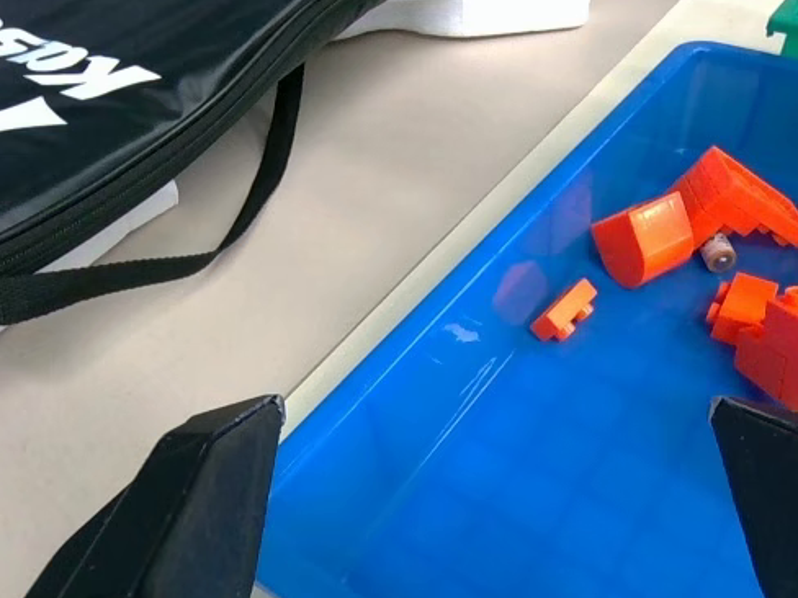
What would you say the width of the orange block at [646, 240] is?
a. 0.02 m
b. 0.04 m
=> b
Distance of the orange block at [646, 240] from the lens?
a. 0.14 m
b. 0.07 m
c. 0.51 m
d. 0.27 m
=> d
